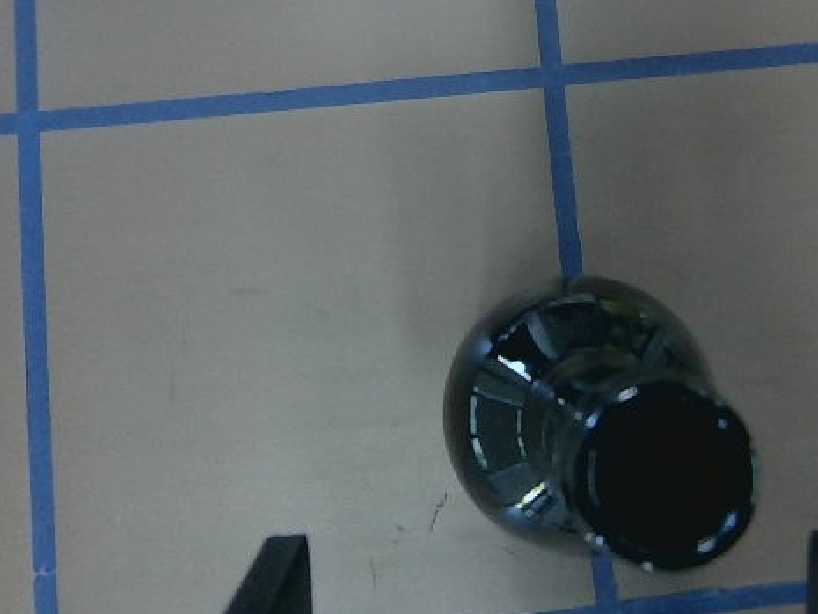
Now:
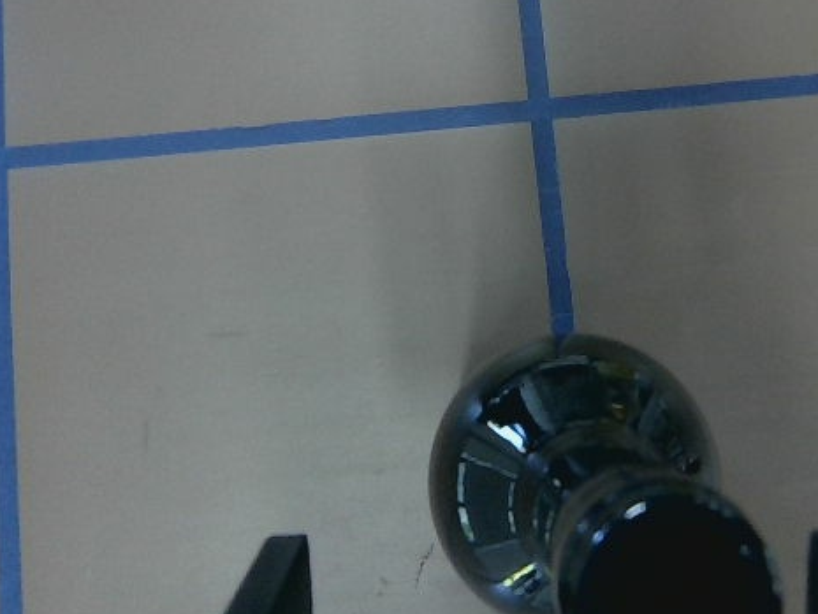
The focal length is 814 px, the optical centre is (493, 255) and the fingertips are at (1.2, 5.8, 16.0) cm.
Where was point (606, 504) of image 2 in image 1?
[600, 393]
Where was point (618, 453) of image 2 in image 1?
[619, 370]
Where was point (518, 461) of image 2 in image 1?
[525, 390]
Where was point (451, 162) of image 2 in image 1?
[465, 127]
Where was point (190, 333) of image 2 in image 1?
[215, 290]
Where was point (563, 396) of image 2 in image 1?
[568, 328]
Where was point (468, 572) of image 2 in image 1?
[483, 499]
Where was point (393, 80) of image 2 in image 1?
[409, 47]
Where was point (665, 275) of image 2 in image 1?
[673, 237]
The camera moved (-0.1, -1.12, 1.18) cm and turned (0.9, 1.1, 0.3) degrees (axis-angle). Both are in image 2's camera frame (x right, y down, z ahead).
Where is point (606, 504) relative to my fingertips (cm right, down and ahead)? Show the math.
Same point in image 1: (600, 393)
Lens distortion: small
With the camera's turn undone = (600, 393) rotated by (-0.9, -1.1, -0.3) degrees = (585, 405)
Parallax in y = 405 - 504 = -99 px
Pixels from centre = 405 - 255 = 150 px
Depth = (focal length · move down - pixels from centre · move ahead) / parallax = (814 · (-1.12) - 150 · 1.18) / (-99) = (-911.68 - 177) / (-99) = -1088.68 / (-99) = 11.0 cm
Right of the camera = (x - centre x) · depth / focal length = (606 - 493) · 11.0 / 814 = 1.5 cm
Down from the camera = (y - centre y) · depth / focal length = (504 - 255) · 11.0 / 814 = 3.4 cm
Offset = (right, down, depth) - fingertips = (1.5, 3.4, 11.0) - (1.2, 5.8, 16.0) = (0.3, -2.4, -5.0) cm
Between the fingers? no
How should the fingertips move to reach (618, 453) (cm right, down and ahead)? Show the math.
Same point in image 1: (619, 370)
Lens distortion: small
With the camera's turn undone = (619, 370) rotated by (-0.9, -1.1, -0.3) degrees = (604, 382)
Parallax in y = 382 - 453 = -71 px
Pixels from centre = 382 - 255 = 127 px
Depth = (focal length · move down - pixels from centre · move ahead) / parallax = (814 · (-1.12) - 127 · 1.18) / (-71) = (-911.68 - 149.86) / (-71) = -1061.54 / (-71) = 15.0 cm
Right of the camera = (x - centre x) · depth / focal length = (618 - 493) · 15.0 / 814 = 2.3 cm
Down from the camera = (y - centre y) · depth / focal length = (453 - 255) · 15.0 / 814 = 3.6 cm
Offset = (right, down, depth) - fingertips = (2.3, 3.6, 15.0) - (1.2, 5.8, 16.0) = (1.1, -2.2, -1.0) cm
Between the fingers? no
